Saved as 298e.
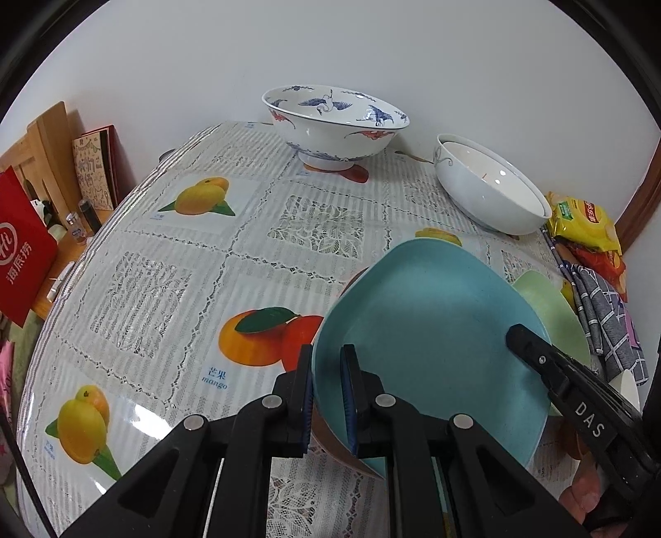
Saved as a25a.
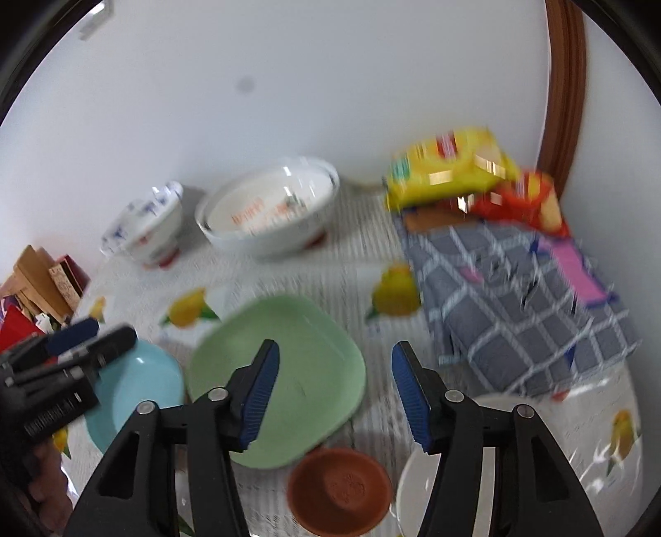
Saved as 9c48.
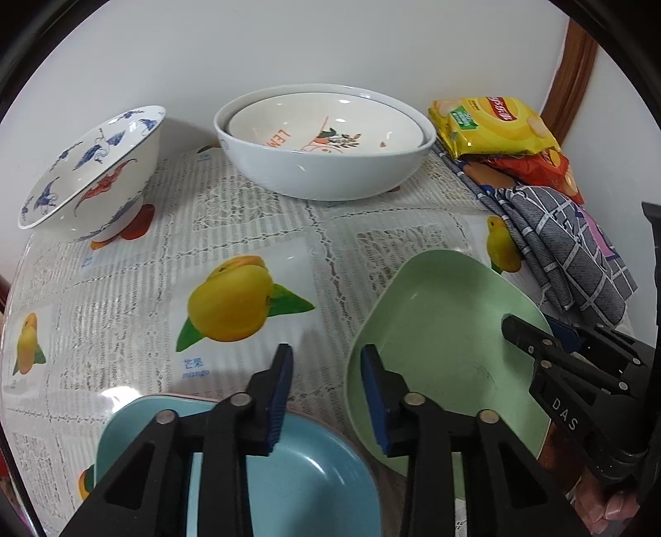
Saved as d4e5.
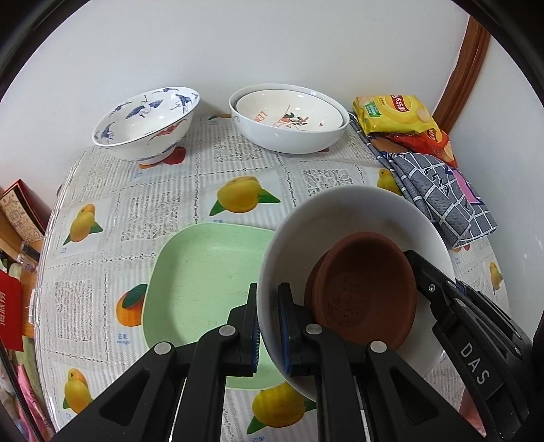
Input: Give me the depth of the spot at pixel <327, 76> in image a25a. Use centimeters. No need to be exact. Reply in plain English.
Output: 28 centimetres from the camera.
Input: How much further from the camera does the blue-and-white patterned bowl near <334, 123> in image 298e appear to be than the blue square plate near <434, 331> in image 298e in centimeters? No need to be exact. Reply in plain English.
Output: Looks like 5 centimetres.
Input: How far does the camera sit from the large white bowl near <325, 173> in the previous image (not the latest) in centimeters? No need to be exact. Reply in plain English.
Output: Estimated at 15 centimetres.
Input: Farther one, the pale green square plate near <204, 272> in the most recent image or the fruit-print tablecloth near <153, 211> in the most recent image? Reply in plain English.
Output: It's the fruit-print tablecloth.
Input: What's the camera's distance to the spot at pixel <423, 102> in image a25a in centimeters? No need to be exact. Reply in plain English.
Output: 31 centimetres.
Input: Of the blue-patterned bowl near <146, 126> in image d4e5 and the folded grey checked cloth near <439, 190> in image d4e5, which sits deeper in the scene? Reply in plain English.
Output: The farther one is the blue-patterned bowl.
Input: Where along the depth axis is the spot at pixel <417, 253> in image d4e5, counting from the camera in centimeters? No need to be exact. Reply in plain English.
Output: I'd say 11 centimetres.
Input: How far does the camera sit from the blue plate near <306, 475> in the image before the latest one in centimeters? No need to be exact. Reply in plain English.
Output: The depth is 10 centimetres.
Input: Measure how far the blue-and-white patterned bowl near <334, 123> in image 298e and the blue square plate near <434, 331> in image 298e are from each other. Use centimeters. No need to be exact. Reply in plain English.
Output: ~20 centimetres
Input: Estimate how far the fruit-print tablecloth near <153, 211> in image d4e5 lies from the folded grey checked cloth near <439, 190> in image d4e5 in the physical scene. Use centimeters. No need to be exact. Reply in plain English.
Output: Straight line: 41 centimetres.
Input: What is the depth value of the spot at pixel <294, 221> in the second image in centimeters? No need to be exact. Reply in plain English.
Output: About 25 centimetres.
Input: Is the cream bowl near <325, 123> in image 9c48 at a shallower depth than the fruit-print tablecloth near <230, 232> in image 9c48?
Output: no
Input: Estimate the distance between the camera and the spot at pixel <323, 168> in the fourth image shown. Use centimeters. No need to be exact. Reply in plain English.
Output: Roughly 29 centimetres.
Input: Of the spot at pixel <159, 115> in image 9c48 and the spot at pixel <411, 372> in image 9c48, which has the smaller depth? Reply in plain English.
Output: The spot at pixel <411, 372> in image 9c48.
